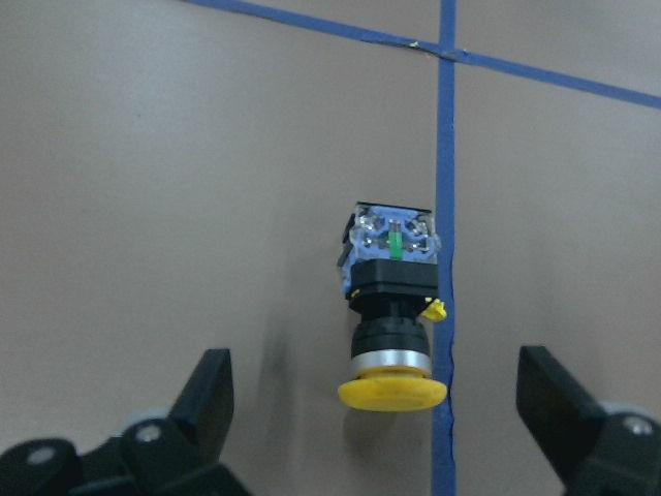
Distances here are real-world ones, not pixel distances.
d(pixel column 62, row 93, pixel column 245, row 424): 16.8 cm
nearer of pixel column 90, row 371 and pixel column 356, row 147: Pixel column 90, row 371
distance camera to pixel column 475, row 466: 18.8 cm
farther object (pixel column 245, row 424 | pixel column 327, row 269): Pixel column 327, row 269
